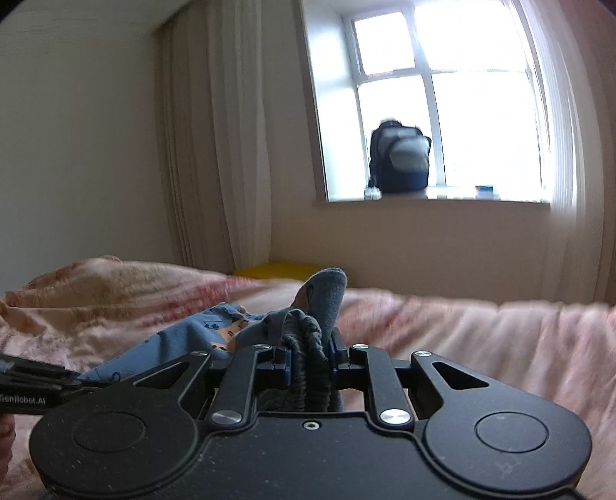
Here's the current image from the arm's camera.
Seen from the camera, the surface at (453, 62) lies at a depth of 1.56 m.
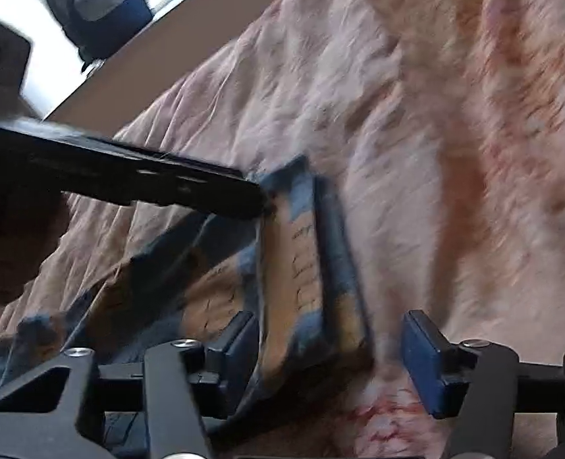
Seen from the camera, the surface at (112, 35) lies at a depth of 1.66 m.
